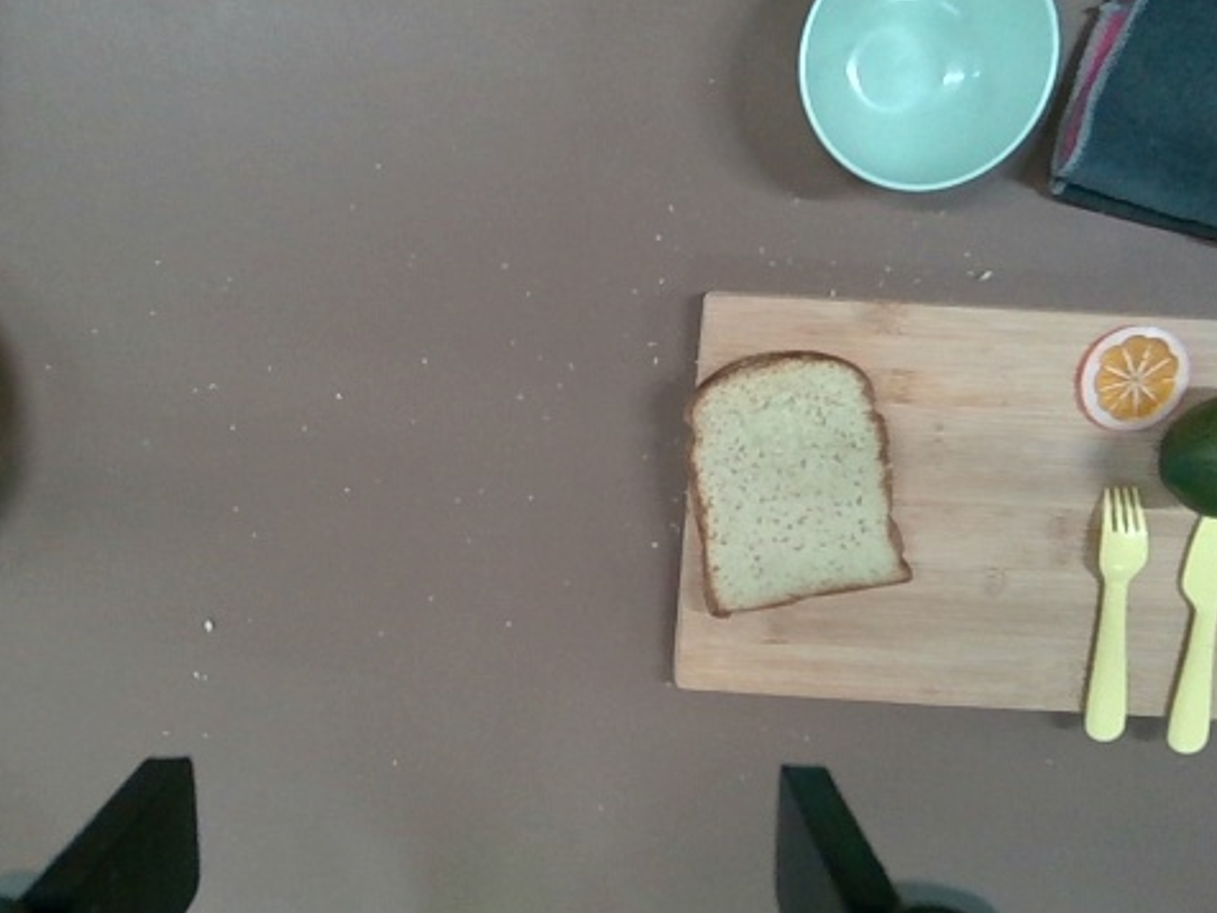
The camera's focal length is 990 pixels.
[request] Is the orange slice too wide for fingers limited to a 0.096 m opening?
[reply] Nope
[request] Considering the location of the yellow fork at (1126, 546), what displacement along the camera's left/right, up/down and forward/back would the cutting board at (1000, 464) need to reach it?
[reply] Right by 0.069 m, down by 0.045 m and back by 0.003 m
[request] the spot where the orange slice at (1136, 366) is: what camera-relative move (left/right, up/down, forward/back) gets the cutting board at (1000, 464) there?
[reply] Right by 0.063 m, up by 0.053 m and back by 0.023 m
